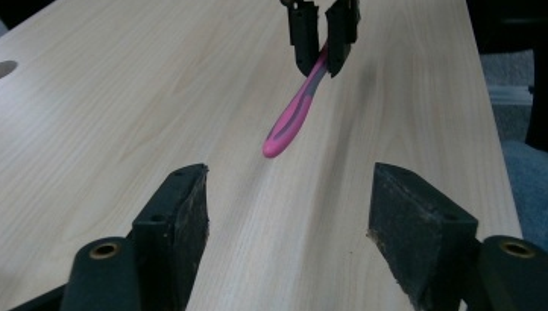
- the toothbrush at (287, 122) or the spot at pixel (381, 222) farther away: toothbrush at (287, 122)
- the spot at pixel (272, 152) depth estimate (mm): 156
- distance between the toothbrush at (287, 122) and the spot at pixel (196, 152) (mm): 102
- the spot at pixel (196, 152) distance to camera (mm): 245
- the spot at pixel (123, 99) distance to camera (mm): 307
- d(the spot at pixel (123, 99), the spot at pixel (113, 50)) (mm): 110
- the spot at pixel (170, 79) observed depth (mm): 321
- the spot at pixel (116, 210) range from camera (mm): 216
